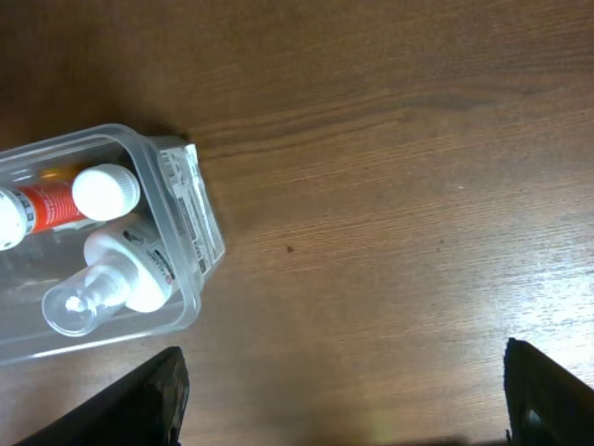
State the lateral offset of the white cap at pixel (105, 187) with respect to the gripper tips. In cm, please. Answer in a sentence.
Centering the tool tip on the white cap at pixel (105, 187) calls for a sideways translation of 12.3 centimeters left.
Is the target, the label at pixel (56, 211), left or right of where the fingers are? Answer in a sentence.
Relative to the end effector, the label at pixel (56, 211) falls on the left.
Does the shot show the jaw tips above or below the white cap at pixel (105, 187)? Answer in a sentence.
In the shot, the jaw tips are below the white cap at pixel (105, 187).
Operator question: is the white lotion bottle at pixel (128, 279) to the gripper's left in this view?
yes
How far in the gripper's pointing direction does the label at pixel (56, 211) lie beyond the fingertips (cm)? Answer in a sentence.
The forward offset of the label at pixel (56, 211) from the gripper's fingertips along the approach axis is 13.3 centimeters.
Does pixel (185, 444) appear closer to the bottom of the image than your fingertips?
Yes.
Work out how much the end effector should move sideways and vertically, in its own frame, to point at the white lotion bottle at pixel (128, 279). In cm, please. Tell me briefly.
The gripper should go 12.1 centimeters left and 6.0 centimeters down.
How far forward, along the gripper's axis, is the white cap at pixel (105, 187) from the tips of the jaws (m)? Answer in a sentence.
Looking down the gripper's axis, the fingertips are behind the white cap at pixel (105, 187) by 0.134 meters.
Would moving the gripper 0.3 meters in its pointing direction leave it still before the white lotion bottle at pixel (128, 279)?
no
